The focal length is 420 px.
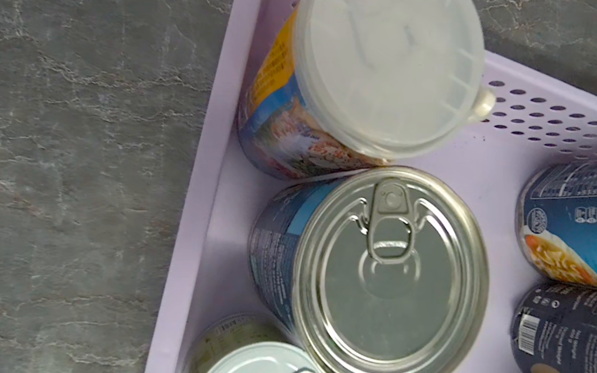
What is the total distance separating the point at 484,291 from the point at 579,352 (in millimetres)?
135

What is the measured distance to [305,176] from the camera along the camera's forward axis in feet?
0.736

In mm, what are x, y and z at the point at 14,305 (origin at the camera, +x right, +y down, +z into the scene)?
(-154, 61, 227)

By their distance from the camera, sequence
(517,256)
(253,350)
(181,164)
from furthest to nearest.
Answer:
(517,256), (181,164), (253,350)

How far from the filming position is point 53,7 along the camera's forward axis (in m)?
0.239

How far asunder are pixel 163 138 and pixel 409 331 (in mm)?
171

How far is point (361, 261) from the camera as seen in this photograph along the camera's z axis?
166 mm

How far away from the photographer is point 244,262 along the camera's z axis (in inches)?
10.25

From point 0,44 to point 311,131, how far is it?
0.194 metres

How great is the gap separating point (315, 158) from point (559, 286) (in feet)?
0.755

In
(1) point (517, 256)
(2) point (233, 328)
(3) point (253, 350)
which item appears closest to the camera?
(3) point (253, 350)

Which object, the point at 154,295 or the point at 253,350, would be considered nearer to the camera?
the point at 253,350

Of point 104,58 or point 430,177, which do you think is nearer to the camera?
point 430,177

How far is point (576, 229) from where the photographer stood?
0.267 meters

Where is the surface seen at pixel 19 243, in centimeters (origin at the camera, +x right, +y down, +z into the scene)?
(-15.2, 2.9, 23.0)

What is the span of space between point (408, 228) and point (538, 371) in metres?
0.197

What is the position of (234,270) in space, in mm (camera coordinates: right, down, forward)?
(-39, 48, 259)

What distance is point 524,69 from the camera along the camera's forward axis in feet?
0.741

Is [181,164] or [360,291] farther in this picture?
[181,164]

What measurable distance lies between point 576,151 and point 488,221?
0.075 m

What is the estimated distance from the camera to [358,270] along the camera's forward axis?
0.166 meters

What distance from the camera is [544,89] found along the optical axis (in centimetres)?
23.2

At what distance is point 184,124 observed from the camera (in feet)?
0.841
